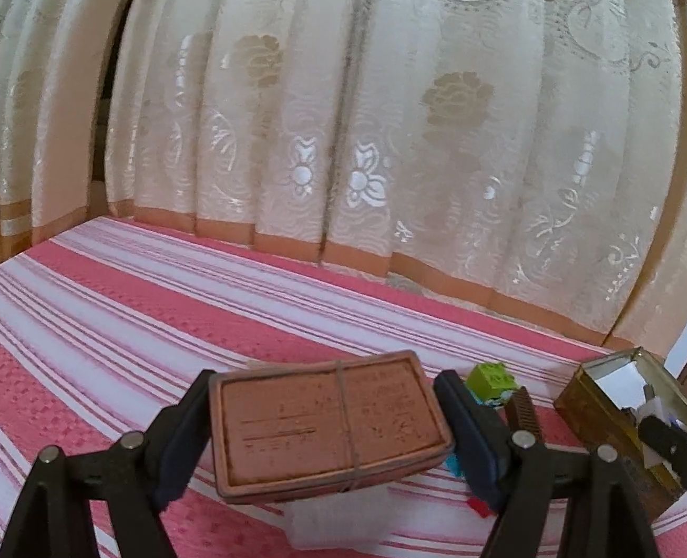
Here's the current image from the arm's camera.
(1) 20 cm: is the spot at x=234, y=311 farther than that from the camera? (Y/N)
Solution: Y.
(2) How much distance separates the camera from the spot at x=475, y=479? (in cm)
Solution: Around 7.1 cm.
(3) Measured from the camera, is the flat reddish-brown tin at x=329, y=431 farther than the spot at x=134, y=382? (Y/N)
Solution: N.
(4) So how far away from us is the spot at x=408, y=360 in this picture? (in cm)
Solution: Around 11.0 cm.
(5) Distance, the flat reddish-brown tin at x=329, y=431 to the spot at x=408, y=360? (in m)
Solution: Around 0.039 m.
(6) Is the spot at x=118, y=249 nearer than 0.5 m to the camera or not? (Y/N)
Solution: Y.
